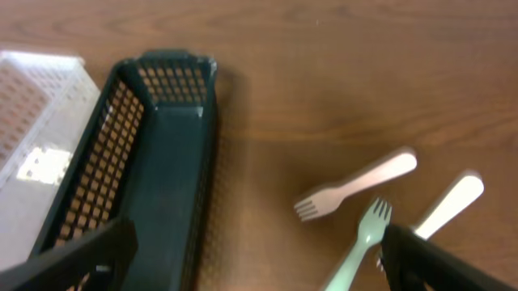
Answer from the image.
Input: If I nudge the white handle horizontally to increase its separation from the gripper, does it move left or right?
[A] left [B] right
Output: [B] right
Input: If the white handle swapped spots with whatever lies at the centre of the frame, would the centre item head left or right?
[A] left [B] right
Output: [B] right
